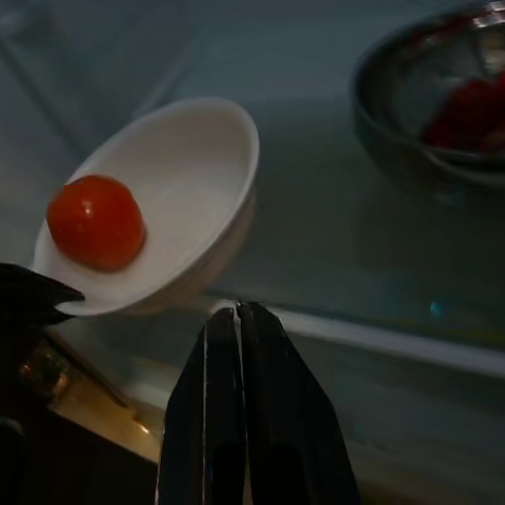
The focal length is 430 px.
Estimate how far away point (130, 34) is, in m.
0.427
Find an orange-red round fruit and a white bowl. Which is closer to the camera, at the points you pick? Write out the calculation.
Orange-red round fruit: at (95, 218), depth ≈ 24.3 cm
White bowl: at (185, 158), depth ≈ 28.4 cm
Compare the depths: 24.3 < 28.4
Answer: orange-red round fruit
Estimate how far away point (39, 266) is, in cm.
26.7
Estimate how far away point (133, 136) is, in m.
0.302
